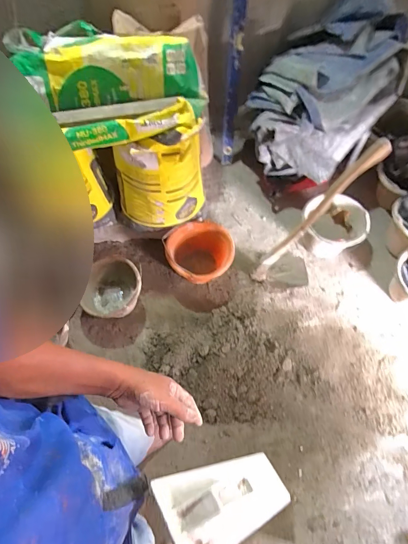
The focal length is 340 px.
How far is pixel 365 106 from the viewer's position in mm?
1388

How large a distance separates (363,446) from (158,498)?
1.051 meters

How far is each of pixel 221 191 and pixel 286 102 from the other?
1.620ft

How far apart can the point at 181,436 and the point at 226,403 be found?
2.395 ft

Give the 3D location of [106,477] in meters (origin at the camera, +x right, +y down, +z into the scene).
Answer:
(-0.127, 0.268, 0.400)

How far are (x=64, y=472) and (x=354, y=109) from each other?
148.1 centimetres

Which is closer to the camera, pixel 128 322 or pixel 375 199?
pixel 128 322

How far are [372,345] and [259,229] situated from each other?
688 mm

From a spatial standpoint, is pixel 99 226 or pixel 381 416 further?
pixel 99 226

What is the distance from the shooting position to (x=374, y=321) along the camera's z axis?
1403 mm

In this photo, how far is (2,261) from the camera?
63.33 inches

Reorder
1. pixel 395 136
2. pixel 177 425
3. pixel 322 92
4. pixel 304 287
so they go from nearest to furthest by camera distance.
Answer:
pixel 177 425 → pixel 322 92 → pixel 304 287 → pixel 395 136

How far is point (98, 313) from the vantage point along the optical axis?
1.267 m

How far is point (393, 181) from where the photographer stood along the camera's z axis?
5.149 ft

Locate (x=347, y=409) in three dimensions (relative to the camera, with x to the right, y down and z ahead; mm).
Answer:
(515, 519, 1243)

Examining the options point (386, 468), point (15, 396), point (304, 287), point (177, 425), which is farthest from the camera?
point (304, 287)

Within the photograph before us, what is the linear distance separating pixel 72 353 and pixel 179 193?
87.8 centimetres

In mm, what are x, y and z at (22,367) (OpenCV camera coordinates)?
(-231, 124, 401)

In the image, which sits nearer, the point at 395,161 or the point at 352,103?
the point at 352,103

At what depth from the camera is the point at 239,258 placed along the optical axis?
1.578 metres

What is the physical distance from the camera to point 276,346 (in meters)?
1.325

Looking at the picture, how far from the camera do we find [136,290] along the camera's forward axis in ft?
4.277
